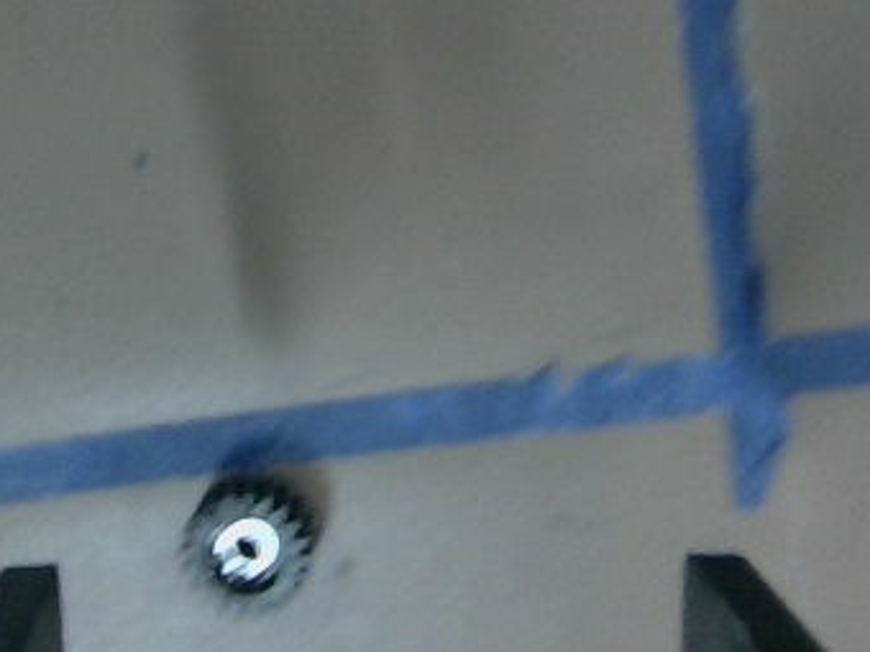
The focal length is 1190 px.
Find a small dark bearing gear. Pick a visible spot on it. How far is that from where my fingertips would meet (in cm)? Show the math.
Where the fingertips would meet: pixel (367, 605), depth ≈ 16.0 cm
Small dark bearing gear: pixel (249, 538), depth ≈ 20.9 cm
Forward = object depth − fingertip depth = 20.9 − 16.0 = 4.9 cm
Right of the fingertips ≈ -1.7 cm
Down from the fingertips ≈ 0.6 cm
Straight-line distance = √(forward² + right² + down²) = √(4.9² + (-1.7)² + 0.6²) = 5.2 cm
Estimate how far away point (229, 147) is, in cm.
20.0
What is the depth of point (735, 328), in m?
0.193
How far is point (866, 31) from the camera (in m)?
0.184
